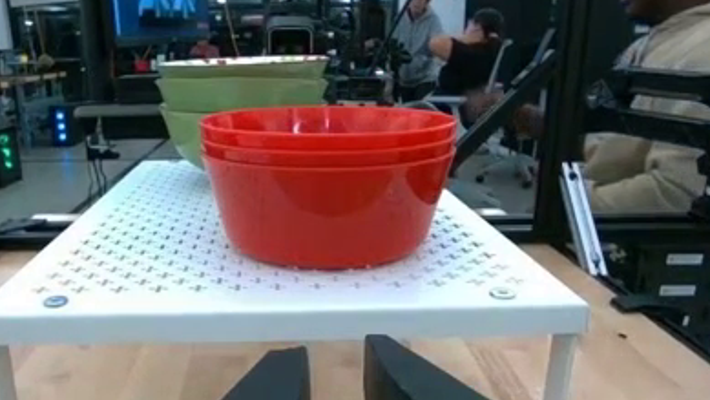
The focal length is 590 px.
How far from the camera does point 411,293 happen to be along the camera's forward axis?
0.24m

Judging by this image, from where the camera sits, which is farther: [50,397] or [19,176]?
[19,176]

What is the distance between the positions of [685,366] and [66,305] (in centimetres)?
48.8

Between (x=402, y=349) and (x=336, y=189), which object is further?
(x=336, y=189)

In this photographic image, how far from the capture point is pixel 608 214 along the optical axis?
870 millimetres

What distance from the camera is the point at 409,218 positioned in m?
0.26

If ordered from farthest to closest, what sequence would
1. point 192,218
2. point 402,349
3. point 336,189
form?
point 192,218, point 336,189, point 402,349

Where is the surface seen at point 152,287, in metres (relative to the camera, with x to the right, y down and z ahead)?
(-0.084, 0.036, 0.233)

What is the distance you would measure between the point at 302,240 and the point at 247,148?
0.148ft

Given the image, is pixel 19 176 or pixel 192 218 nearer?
pixel 192 218

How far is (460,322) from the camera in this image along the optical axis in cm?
22.6

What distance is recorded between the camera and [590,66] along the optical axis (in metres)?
0.77

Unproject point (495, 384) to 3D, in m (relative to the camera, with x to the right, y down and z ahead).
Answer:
(0.106, 0.142, 0.460)

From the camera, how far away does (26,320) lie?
204 mm

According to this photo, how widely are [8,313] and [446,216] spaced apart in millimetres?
230

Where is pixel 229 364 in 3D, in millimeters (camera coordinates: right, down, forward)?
(-105, 137, 473)

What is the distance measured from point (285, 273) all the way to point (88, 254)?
10.0 centimetres

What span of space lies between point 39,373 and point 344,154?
0.36 metres

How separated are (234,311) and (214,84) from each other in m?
0.19

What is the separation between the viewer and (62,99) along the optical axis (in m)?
5.71

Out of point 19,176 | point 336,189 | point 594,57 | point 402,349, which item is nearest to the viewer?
point 402,349

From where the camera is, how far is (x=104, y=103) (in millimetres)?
1124

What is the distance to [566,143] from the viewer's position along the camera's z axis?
78.6cm
